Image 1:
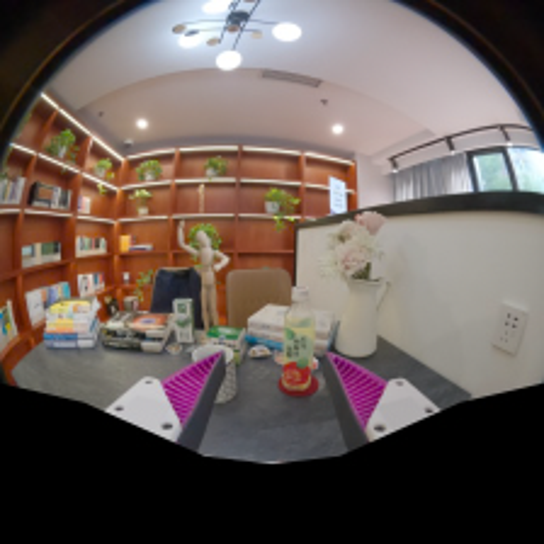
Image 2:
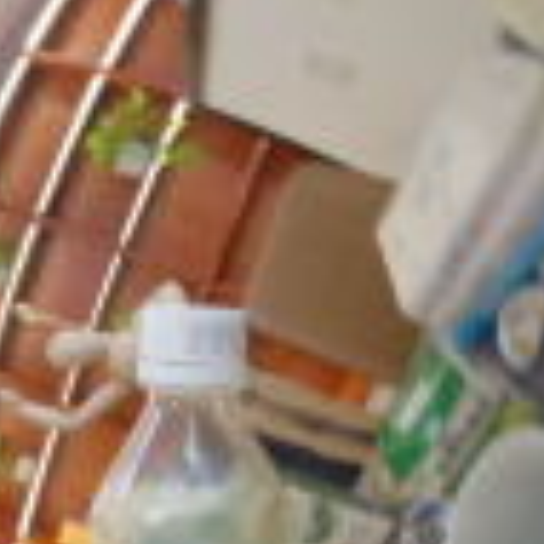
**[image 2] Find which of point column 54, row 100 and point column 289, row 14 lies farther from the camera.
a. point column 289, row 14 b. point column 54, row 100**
b. point column 54, row 100

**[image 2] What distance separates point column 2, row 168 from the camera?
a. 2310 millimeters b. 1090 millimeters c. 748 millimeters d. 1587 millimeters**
a. 2310 millimeters

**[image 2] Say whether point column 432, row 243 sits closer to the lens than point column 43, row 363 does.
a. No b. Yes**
b. Yes

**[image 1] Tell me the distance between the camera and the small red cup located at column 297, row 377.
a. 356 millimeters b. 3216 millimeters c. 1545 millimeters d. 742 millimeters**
a. 356 millimeters

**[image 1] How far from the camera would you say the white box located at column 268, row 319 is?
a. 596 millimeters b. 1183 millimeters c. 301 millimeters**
a. 596 millimeters

